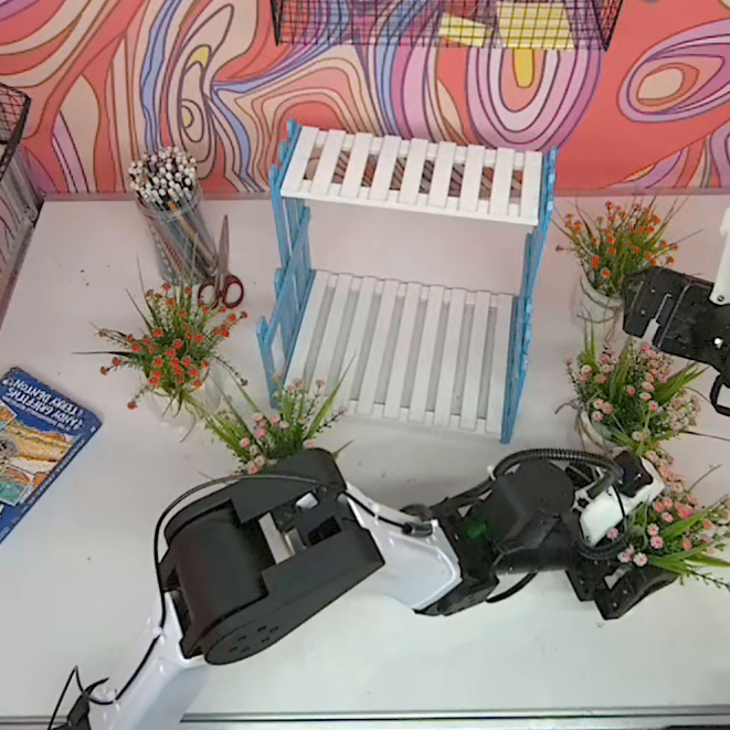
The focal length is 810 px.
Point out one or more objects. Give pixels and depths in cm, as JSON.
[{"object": "pencil cup holder", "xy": [162, 180], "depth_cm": 98.6}, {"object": "red handled scissors", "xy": [225, 289], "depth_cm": 111.1}]
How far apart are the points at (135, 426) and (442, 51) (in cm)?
62.9
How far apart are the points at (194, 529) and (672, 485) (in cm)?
46.4
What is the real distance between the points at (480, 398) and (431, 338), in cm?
10.8
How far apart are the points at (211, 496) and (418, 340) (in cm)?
53.0
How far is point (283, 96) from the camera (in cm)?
114.2
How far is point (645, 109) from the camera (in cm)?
116.9
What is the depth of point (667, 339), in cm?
69.5
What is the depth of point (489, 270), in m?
1.139
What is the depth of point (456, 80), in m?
1.126
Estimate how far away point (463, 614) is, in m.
0.714
